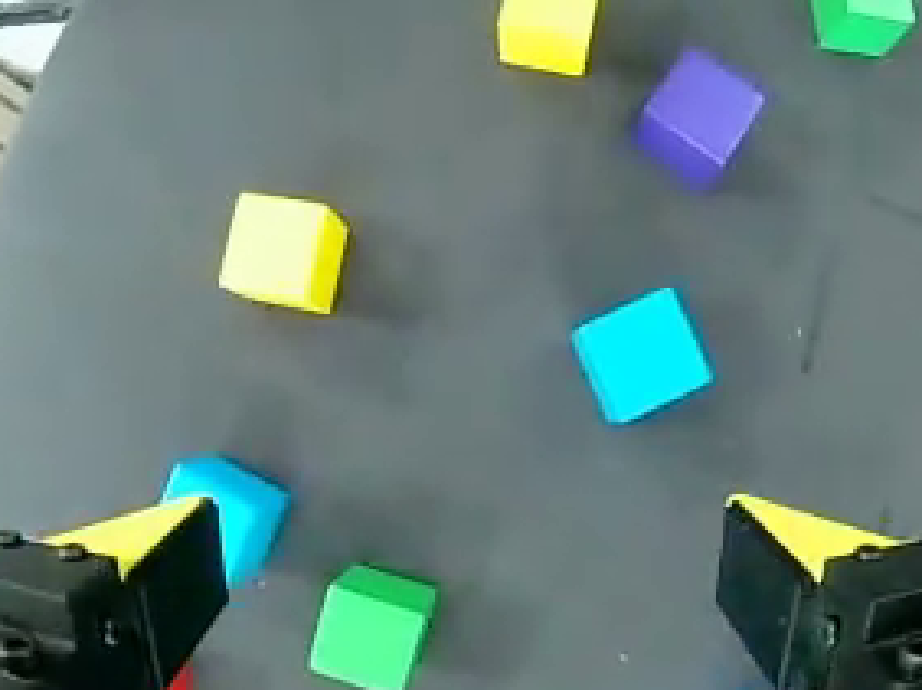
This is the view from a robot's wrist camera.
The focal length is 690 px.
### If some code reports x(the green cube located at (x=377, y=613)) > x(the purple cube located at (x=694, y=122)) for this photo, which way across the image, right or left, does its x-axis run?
left

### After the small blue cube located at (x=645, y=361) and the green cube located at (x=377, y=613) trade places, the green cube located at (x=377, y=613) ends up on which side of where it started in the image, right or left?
right

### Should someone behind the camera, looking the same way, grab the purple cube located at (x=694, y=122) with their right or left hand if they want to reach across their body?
left

